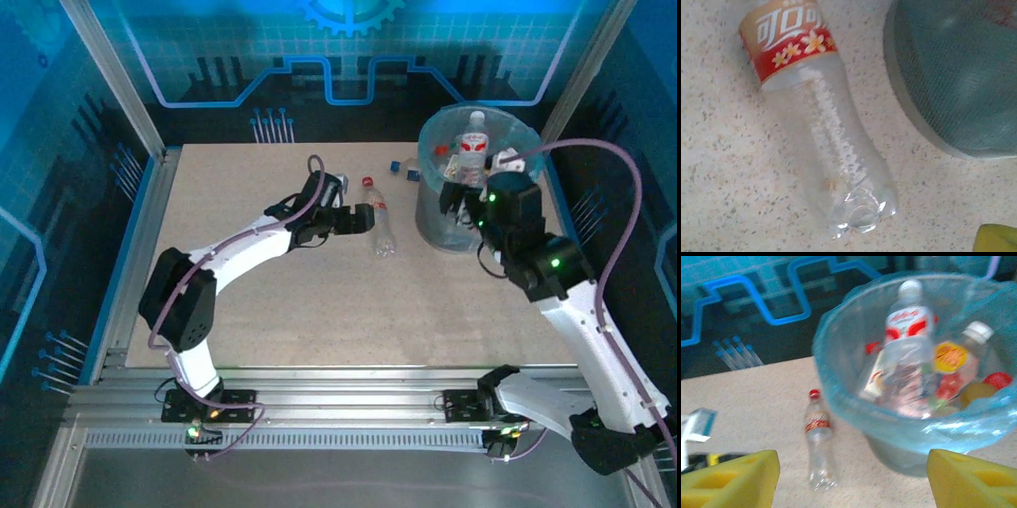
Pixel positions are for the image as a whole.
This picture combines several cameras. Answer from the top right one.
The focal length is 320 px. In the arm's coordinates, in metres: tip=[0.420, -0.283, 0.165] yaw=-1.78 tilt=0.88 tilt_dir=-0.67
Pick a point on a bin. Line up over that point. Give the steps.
Bin: at (991, 50)
Spot straight below the gripper: (724, 227)
Error right in the image ≈ 0.151 m
Error up in the image ≈ 0.122 m
Image right, in the arm's axes = (cos(yaw), sin(yaw)) = (cos(-1.78), sin(-1.78)) = (-0.208, -0.978)
Image up, in the arm's axes = (-sin(yaw), cos(yaw)) = (0.978, -0.208)
Move = error right × image right + error up × image up = 0.151 × (-0.208, -0.978) + 0.122 × (0.978, -0.208) = (0.088, -0.173) m
New position = tip + move = (0.420, -0.283) + (0.088, -0.173) = (0.508, -0.456) m
Distance to move = √(0.088² + (-0.173)²) = 0.194 m
Lined up before the move (within 0.02 m)? 0.194 ≥ 0.02, so no
